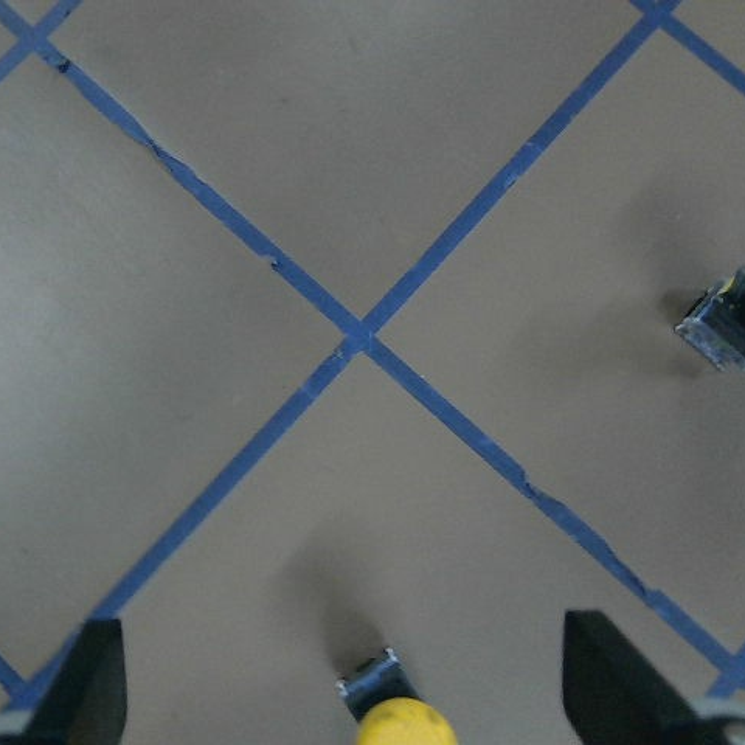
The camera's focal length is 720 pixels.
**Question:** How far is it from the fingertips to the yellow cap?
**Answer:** About 7.1 in from the yellow cap.

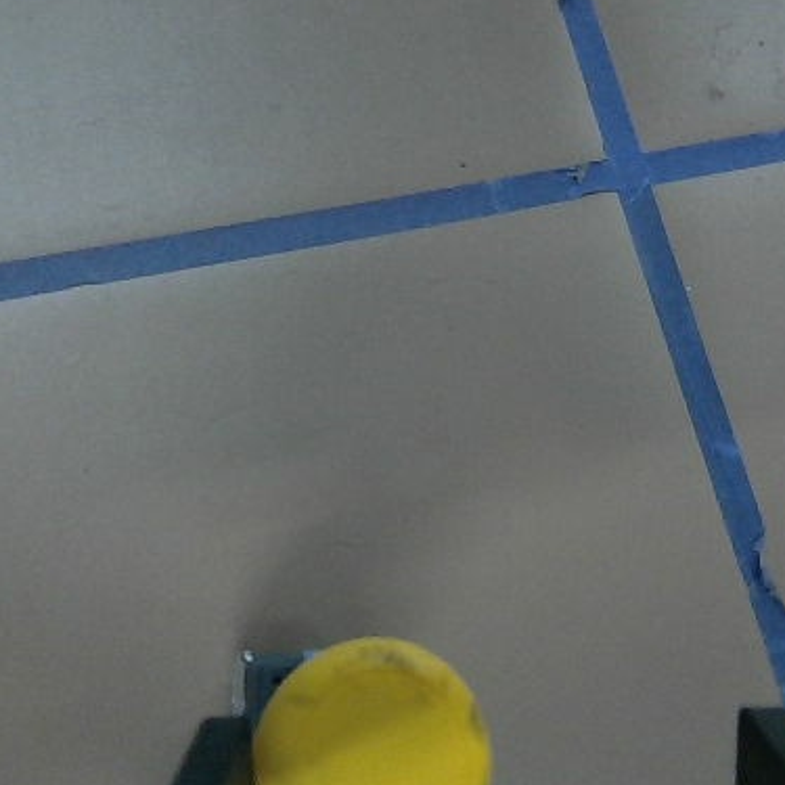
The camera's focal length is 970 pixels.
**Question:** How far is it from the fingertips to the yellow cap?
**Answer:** About 0.8 in from the yellow cap.

